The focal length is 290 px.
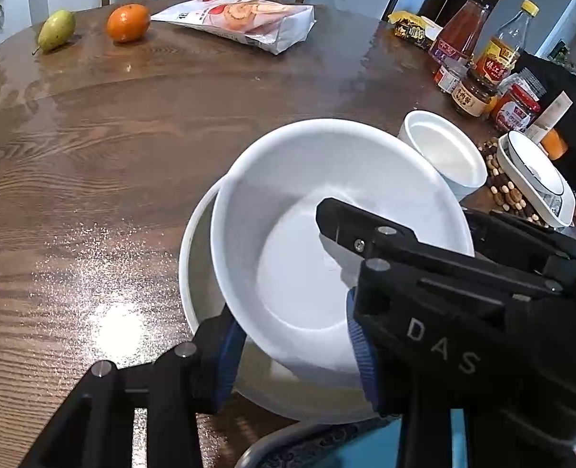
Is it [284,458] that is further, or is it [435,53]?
[435,53]

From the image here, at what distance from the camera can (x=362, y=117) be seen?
0.964ft

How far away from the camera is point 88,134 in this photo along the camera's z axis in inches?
7.97

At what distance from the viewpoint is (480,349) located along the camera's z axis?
1.80 inches

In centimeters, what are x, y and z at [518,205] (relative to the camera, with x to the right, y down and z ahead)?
(27.0, -3.0, 26.3)

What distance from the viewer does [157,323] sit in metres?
0.152

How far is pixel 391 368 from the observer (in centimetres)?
7.3

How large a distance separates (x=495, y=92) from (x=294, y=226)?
0.411 metres

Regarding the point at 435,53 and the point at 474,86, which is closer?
the point at 474,86

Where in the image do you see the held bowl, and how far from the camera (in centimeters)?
(302, 243), 14.0 centimeters

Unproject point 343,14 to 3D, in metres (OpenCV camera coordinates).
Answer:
(0.114, -0.472, 0.492)

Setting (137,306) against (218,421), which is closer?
(218,421)

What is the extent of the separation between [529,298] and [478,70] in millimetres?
531

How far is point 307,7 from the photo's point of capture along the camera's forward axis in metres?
0.299

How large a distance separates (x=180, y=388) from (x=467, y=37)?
58.0 cm

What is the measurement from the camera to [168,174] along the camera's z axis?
0.202 meters

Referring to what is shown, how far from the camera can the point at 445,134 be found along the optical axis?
0.225 m

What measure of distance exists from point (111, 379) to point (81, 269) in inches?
4.78
